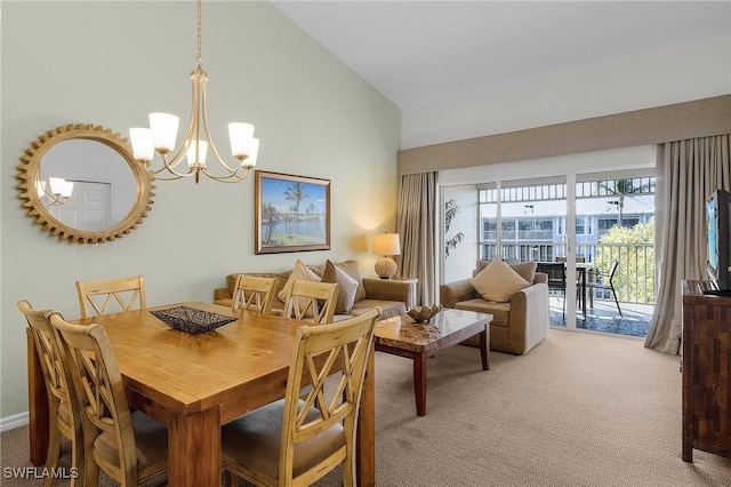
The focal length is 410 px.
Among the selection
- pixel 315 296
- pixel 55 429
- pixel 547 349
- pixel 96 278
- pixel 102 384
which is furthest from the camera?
pixel 547 349

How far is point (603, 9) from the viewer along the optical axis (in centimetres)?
367

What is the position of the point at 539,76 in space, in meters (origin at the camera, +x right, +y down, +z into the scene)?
(2.06, -1.98, 4.86)

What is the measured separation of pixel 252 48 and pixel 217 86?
0.63m

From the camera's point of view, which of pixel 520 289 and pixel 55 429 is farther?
pixel 520 289

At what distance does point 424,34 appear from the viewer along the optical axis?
429 cm

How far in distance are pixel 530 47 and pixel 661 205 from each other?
211cm

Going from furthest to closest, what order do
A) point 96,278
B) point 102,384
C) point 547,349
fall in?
1. point 547,349
2. point 96,278
3. point 102,384

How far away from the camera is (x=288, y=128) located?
4.41 meters

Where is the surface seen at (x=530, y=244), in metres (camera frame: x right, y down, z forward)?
(2.12, 0.01, 5.27)

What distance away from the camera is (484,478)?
6.57 ft

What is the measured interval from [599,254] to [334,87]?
12.3ft

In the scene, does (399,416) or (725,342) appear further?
(399,416)

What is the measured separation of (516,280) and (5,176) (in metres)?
4.29

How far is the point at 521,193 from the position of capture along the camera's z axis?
5.26 m

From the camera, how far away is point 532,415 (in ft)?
8.75

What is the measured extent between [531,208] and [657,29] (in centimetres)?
217

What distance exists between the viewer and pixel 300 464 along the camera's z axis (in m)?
1.41

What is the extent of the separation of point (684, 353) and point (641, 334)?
2813 millimetres

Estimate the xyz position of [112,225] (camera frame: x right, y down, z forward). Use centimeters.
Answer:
(-188, -13, 305)

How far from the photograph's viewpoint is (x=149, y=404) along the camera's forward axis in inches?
52.7

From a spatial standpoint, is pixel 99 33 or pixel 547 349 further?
pixel 547 349

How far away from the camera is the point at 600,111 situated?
452 centimetres
